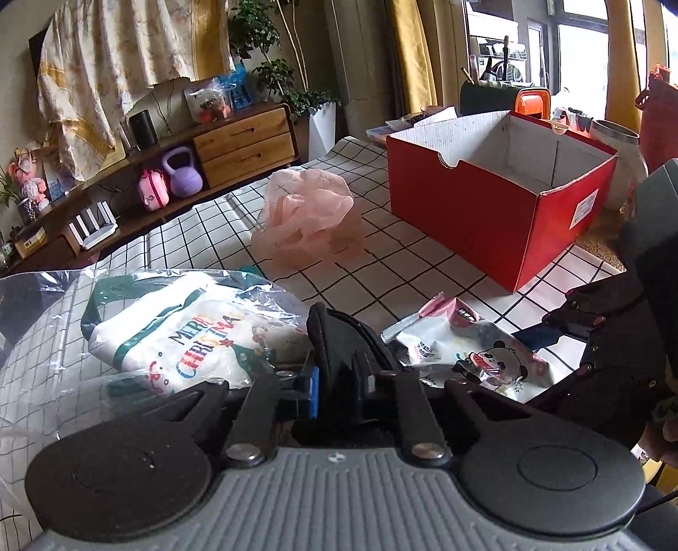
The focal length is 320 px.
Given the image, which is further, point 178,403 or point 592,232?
point 592,232

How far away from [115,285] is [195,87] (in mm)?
1681

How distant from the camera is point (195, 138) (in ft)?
4.220

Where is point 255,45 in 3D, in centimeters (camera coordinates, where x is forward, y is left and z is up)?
(126.1, 41.4, 121.3)

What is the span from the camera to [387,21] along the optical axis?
1206 mm

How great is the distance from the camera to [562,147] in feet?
1.166

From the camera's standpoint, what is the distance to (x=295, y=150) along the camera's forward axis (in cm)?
158.2

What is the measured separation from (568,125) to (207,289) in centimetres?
272.2

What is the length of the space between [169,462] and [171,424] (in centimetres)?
1.4

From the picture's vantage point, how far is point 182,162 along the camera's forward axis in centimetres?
137.3

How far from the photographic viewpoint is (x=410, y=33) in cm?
119.1

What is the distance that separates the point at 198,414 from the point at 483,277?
29.1 cm

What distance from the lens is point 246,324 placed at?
7.78 inches

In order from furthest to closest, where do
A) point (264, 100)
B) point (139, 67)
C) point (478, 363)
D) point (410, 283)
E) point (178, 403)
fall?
point (264, 100), point (139, 67), point (410, 283), point (478, 363), point (178, 403)

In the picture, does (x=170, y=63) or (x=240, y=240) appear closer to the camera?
(x=240, y=240)

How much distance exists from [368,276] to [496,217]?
139mm

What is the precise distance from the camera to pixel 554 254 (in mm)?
282

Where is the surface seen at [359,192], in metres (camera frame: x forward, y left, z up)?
(0.461, -0.036, 0.133)

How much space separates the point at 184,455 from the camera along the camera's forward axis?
0.051 m

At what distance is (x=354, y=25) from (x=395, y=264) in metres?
1.604

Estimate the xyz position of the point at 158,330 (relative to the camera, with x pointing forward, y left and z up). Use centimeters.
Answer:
(16.4, 10.4, -2.9)

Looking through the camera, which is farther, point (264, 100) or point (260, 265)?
point (264, 100)

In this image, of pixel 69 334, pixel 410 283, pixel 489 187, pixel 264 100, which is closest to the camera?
pixel 489 187
